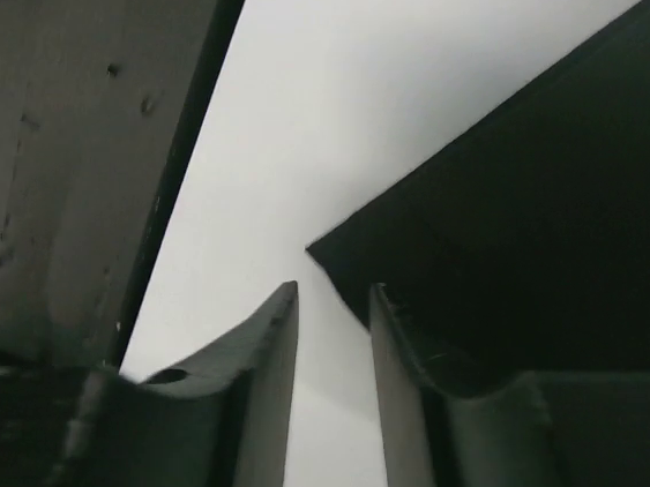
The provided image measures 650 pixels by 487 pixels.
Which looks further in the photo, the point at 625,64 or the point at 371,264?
the point at 371,264

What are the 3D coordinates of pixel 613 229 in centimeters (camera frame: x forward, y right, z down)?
(13.1, 8.6, -0.4)

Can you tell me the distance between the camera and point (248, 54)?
16.2 cm

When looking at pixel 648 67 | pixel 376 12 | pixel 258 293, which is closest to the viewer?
pixel 648 67

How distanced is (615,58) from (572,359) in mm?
92

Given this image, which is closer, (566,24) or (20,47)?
(566,24)

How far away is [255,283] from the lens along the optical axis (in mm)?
195

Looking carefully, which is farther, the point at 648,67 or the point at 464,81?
the point at 464,81

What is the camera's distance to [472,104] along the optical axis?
15.1cm

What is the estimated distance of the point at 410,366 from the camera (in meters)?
0.080

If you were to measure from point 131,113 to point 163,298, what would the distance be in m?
0.083

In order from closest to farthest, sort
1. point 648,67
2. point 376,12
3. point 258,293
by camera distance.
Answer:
point 648,67 < point 376,12 < point 258,293

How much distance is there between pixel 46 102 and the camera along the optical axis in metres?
0.185

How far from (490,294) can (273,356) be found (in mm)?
86

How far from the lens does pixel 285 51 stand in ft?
0.522

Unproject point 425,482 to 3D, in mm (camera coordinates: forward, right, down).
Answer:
(64, 14, 34)

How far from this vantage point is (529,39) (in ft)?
0.462

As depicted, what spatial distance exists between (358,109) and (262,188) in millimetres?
49

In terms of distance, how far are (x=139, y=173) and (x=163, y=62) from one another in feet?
0.152

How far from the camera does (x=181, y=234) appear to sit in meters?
0.195

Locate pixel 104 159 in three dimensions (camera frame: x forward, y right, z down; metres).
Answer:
(0.189, -0.093, -0.035)

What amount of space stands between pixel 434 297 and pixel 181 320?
0.121 metres

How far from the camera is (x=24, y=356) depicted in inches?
9.00
